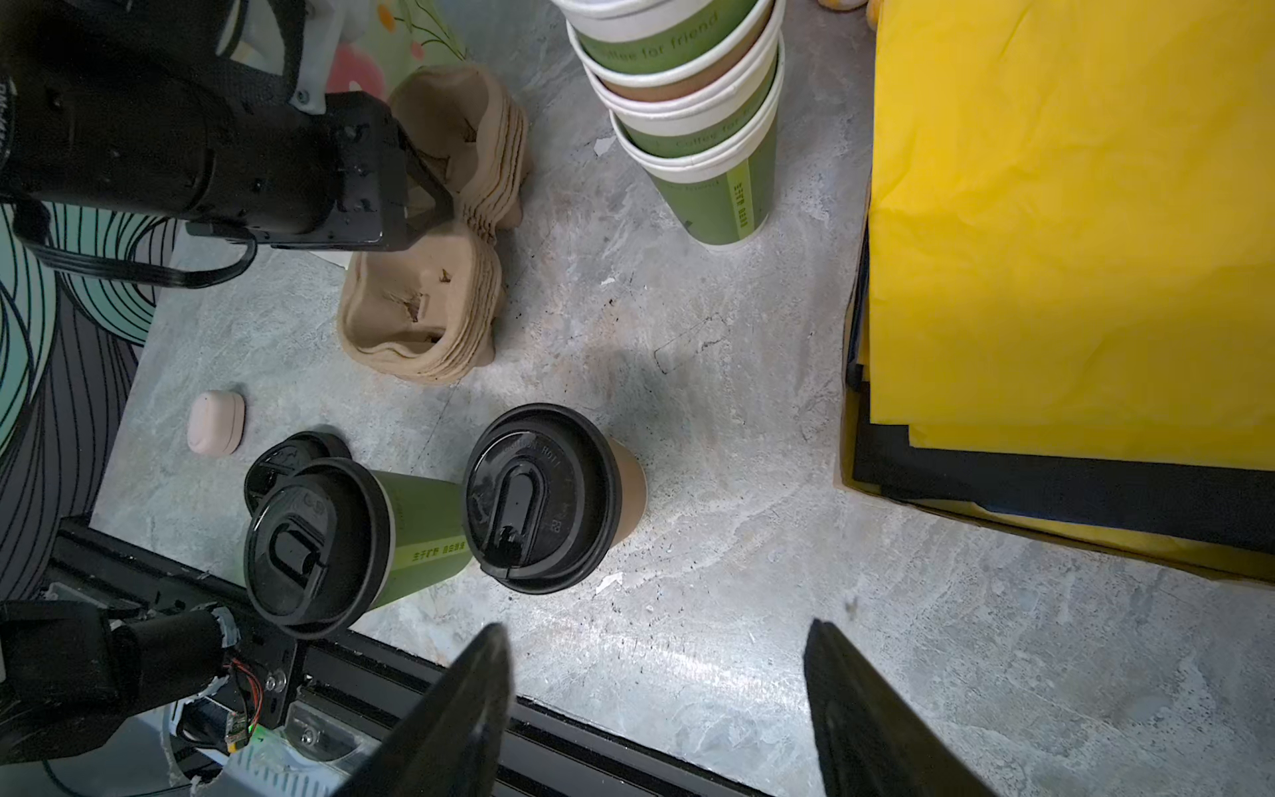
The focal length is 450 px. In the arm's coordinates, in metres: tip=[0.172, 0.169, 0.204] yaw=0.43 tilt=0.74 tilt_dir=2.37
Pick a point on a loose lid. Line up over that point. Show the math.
Loose lid: pixel (287, 445)
Going straight down, the gripper lands at: (752, 546)
Error right in the picture ≈ -0.383 m
Error up in the picture ≈ 0.070 m
Picture right, in the arm's axes = (cos(yaw), sin(yaw)) = (cos(0.43), sin(0.43)) = (0.909, 0.417)
Picture up, in the arm's axes = (-sin(yaw), cos(yaw)) = (-0.417, 0.909)
Move = error right * picture right + error up * picture up = -0.383 * (0.909, 0.417) + 0.070 * (-0.417, 0.909) = (-0.377, -0.096) m
Target = tip + move = (0.172, 0.169) + (-0.377, -0.096) = (-0.205, 0.073) m
Distance to move = sqrt((-0.377)^2 + (-0.096)^2) = 0.389 m
Lined up before the move (within 0.02 m)? 0.389 >= 0.02, so no
